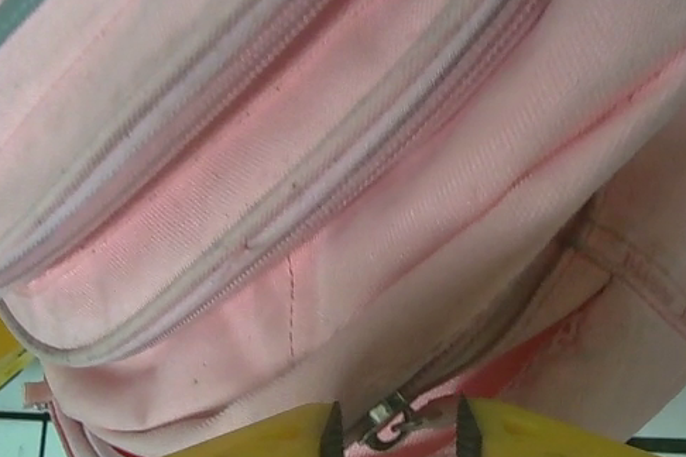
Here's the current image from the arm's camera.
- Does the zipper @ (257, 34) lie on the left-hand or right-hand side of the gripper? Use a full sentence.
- To line up with the zipper @ (257, 34), the gripper must shift left.
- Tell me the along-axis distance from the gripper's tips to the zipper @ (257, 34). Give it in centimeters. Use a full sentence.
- The along-axis distance from the fingertips to the zipper @ (257, 34) works out to 3.8 cm.
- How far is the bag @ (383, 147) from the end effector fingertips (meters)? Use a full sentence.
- Measured at the fingertips, my distance to the bag @ (383, 147) is 0.049 m.
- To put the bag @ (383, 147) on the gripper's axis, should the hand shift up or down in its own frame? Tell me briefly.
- You'd move up.
